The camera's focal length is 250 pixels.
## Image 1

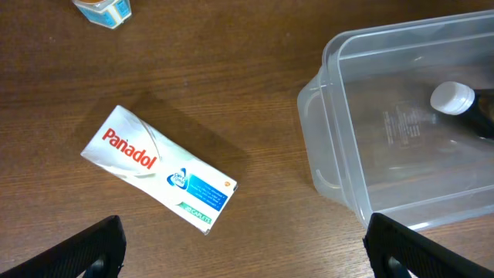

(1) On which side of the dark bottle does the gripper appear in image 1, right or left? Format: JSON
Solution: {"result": "left"}
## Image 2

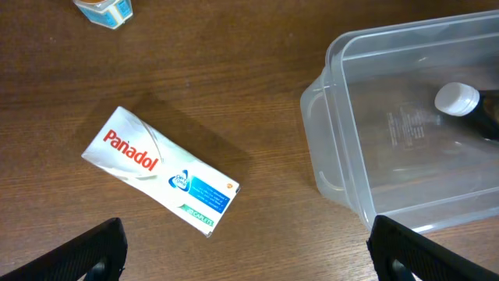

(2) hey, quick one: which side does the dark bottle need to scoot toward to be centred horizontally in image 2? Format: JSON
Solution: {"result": "left"}
